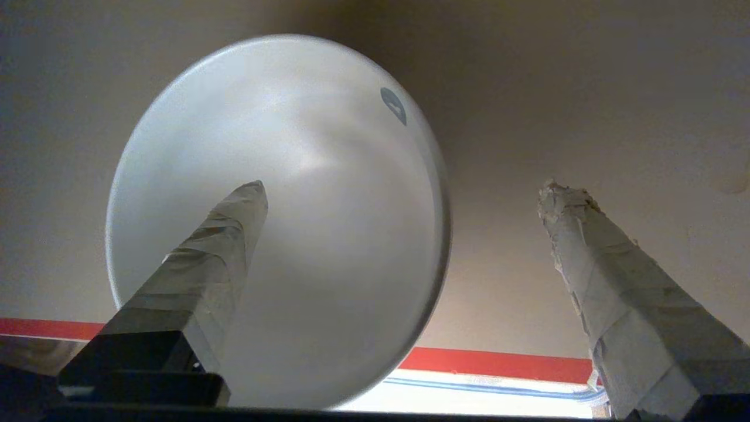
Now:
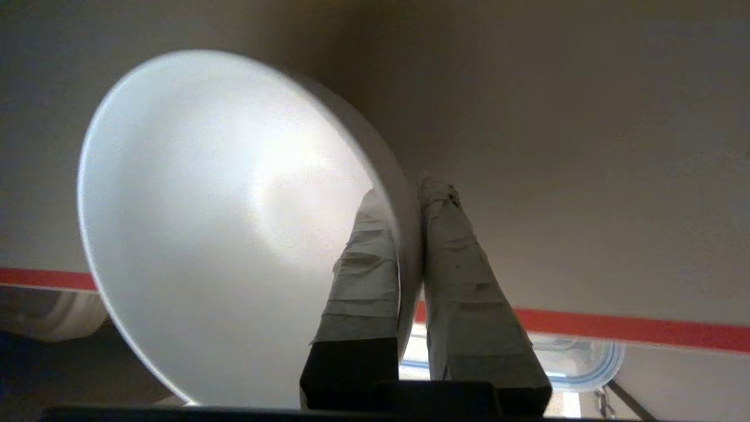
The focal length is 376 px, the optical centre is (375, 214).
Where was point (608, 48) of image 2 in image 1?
[585, 82]
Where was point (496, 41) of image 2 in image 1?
[471, 78]
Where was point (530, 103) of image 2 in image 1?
[507, 142]
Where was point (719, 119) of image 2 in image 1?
[700, 153]
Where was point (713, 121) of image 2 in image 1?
[694, 155]
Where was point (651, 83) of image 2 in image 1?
[630, 117]
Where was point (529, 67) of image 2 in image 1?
[505, 104]
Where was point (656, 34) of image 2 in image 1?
[633, 66]
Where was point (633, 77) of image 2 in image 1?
[611, 111]
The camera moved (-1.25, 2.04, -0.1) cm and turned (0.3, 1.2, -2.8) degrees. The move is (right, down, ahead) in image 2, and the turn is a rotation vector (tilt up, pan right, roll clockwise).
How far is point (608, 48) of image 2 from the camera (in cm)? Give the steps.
Match in image 1: (585, 82)
Lens distortion: small
Corrected for the turn = (585, 82) rotated by (-0.3, -1.2, 2.8) degrees = (580, 96)
Disparity in y = 96 − 48 = 48 px
Pixels from centre = 96 − 214 = -118 px
Depth = (focal length × move down − pixels from centre × move ahead) / disparity = (376 × 2.04 − (-118) × (-0.1)) / 48 = (767.04 − 11.8) / 48 = 755.24 / 48 = 15.7 cm
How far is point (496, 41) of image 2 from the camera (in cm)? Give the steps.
Match in image 1: (471, 78)
Lens distortion: small
Corrected for the turn = (471, 78) rotated by (-0.3, -1.2, 2.8) degrees = (469, 86)
Disparity in y = 86 − 41 = 45 px
Pixels from centre = 86 − 214 = -128 px
Depth = (focal length × move down − pixels from centre × move ahead) / disparity = (376 × 2.04 − (-128) × (-0.1)) / 45 = (767.04 − 12.8) / 45 = 754.24 / 45 = 16.8 cm
